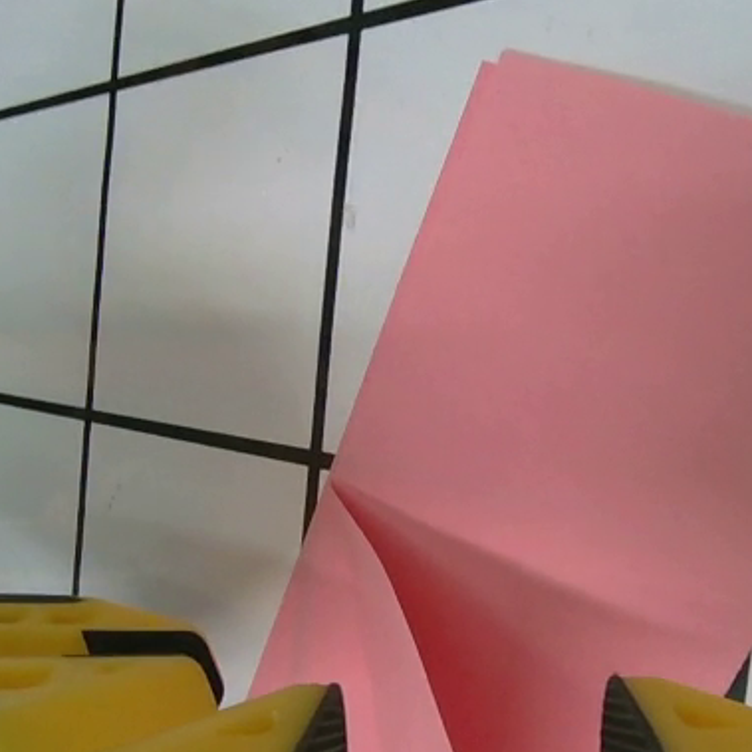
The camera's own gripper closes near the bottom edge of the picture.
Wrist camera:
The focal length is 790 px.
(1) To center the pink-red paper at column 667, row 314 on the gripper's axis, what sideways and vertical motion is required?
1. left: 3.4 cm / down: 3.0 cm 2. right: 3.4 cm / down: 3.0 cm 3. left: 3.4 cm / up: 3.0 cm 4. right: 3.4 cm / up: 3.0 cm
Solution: 4
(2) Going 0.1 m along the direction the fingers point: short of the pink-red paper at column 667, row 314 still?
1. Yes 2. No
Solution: 2
